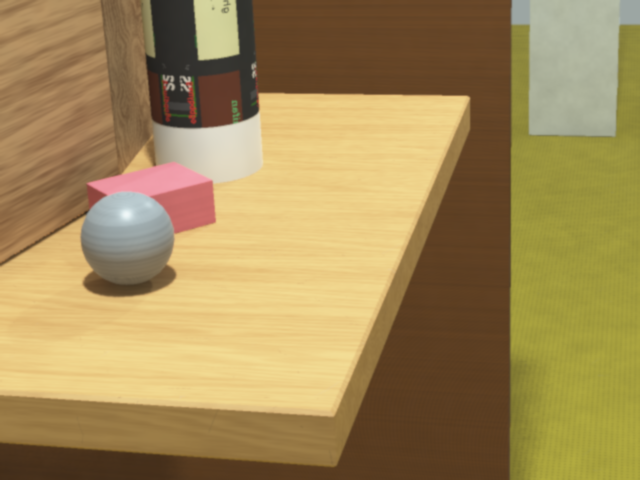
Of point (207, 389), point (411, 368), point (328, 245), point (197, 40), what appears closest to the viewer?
point (207, 389)

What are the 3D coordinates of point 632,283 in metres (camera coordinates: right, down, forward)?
(0.679, 0.095, 2.984)

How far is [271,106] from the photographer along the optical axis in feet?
3.671

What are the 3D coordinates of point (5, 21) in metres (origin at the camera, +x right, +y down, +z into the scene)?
(-0.183, -0.127, 0.798)

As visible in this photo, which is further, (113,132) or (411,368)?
(411,368)

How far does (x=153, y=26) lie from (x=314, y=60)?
0.500 metres

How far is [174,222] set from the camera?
855mm

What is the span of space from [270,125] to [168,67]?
0.537 ft

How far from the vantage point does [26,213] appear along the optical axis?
0.837 metres

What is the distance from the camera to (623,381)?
8.417 feet

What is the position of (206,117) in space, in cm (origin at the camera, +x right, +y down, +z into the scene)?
(-7.7, -8.3, 92.8)

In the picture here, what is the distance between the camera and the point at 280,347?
69.9 centimetres

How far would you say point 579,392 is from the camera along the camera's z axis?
2.534 m

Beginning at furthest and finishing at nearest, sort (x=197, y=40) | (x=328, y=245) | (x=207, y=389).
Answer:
1. (x=197, y=40)
2. (x=328, y=245)
3. (x=207, y=389)

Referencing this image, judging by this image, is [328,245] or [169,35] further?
[169,35]

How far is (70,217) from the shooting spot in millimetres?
881

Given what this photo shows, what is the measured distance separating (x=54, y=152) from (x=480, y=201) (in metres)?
0.654

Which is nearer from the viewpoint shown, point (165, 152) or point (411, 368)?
point (165, 152)

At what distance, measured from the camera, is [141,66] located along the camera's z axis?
1.028 m

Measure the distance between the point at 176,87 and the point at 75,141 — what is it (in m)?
0.085

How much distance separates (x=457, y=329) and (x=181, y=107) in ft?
2.072

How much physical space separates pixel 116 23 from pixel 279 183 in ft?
0.532

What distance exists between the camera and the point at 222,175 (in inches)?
37.19
